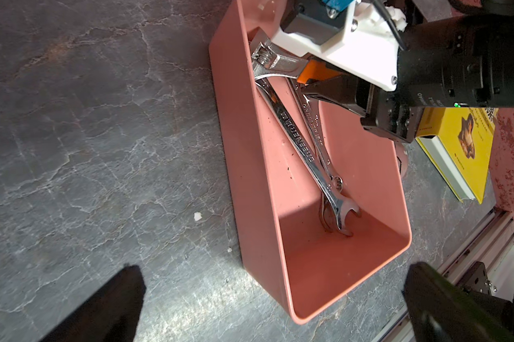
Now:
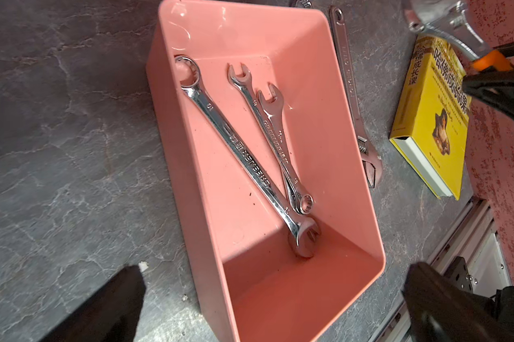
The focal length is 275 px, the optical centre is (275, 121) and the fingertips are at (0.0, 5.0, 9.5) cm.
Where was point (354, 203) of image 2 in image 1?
[384, 188]
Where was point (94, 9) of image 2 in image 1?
out of view
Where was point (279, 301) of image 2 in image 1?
[312, 263]
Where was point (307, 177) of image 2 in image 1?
[337, 161]
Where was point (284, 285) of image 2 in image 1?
[315, 253]
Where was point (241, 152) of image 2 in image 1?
[289, 128]
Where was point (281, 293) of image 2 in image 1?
[314, 258]
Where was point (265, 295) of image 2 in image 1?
[299, 258]
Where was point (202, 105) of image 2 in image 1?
[260, 84]
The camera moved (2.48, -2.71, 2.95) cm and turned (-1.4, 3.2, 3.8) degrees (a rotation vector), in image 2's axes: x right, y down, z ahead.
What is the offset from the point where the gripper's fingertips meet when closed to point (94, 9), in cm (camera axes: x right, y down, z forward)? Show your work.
In image 1: out of view, so can't triangulate
Depth ≈ 22.0 cm
Right of the camera ≈ -14.5 cm
Down from the camera ≈ -8.5 cm
Offset = (right, down, depth) − fingertips = (-14.5, -8.5, 22.0) − (0.0, 5.0, 9.5) = (-14.5, -13.5, 12.5) cm
Between the fingers? no
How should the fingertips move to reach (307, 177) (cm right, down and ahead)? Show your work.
In image 1: (337, 161)
Lens distortion: small
Without the rotation = (337, 161) rotated by (1.4, -3.2, -3.8) degrees = (323, 150)
Disparity in y = 150 − 177 = -27 px
Pixels from centre = 150 − 121 = 29 px
Depth = (focal length × move down − pixels from centre × move ahead) ÷ disparity = (275 × (-2.71) − 29 × 2.95) ÷ (-27) = (-745.25 − 85.55) ÷ (-27) = -830.8 ÷ (-27) = 30.8 cm
Right of the camera ≈ 3.6 cm
Down from the camera ≈ 5.9 cm
Offset = (right, down, depth) − fingertips = (3.6, 5.9, 30.8) − (0.0, 5.0, 9.5) = (3.6, 0.9, 21.3) cm
Between the fingers? no
